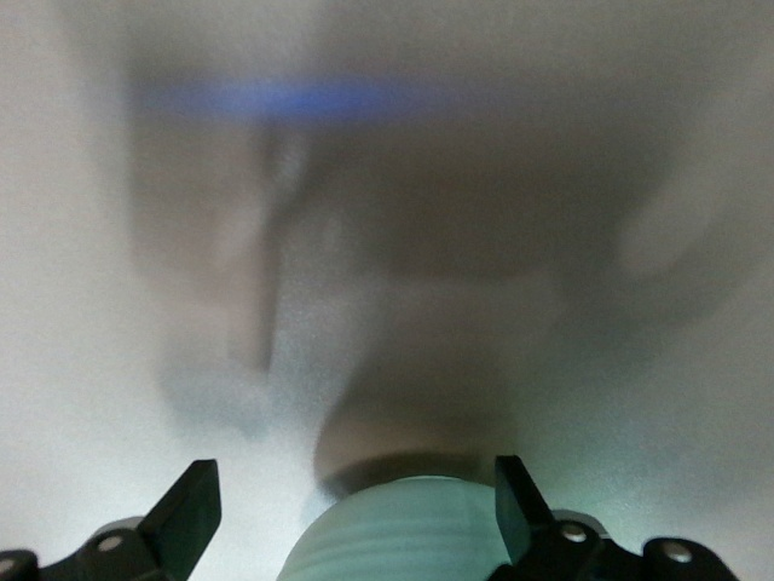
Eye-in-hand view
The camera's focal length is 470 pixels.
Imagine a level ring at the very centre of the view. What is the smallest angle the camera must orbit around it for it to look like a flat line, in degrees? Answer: Approximately 49 degrees
